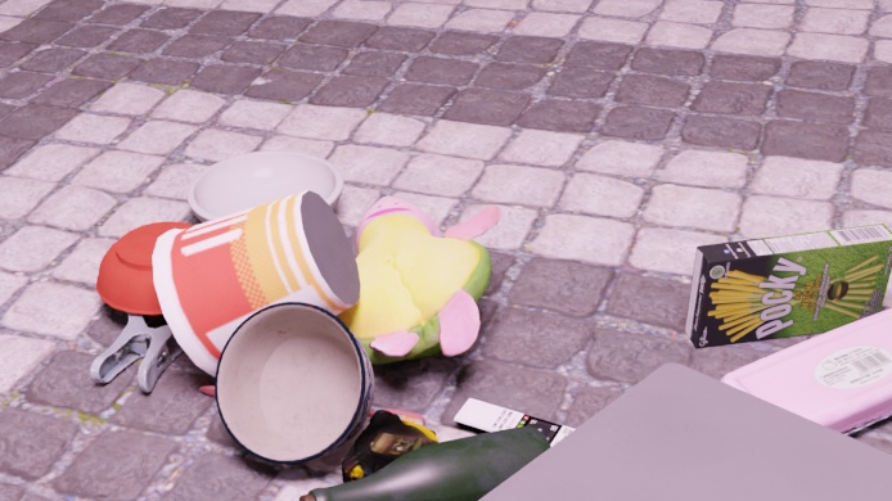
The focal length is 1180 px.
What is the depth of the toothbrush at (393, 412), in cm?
90.4
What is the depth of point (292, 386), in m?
0.83
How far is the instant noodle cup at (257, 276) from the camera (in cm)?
91.6
